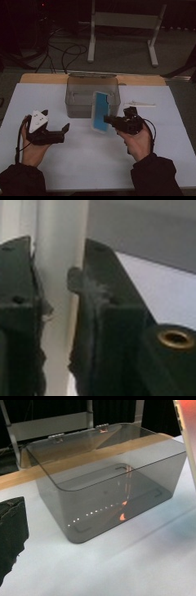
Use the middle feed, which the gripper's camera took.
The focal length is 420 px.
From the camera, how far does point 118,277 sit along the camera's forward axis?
3.53 inches

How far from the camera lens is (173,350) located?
0.245ft

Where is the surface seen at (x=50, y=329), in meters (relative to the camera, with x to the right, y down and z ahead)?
(-0.011, 0.007, 0.092)

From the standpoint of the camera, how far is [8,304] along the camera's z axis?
77 millimetres

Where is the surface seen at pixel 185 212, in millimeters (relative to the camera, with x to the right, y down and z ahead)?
(42, -43, 218)

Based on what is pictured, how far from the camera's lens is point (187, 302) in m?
0.264

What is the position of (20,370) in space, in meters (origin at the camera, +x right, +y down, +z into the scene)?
(-0.015, 0.014, 0.080)

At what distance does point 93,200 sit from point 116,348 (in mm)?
181

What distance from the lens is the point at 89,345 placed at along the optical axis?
8.3 cm

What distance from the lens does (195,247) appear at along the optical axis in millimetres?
243

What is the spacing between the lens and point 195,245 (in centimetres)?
24.2

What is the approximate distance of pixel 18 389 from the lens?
8.1cm

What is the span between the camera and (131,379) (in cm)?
8.3

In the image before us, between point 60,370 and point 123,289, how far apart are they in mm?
25
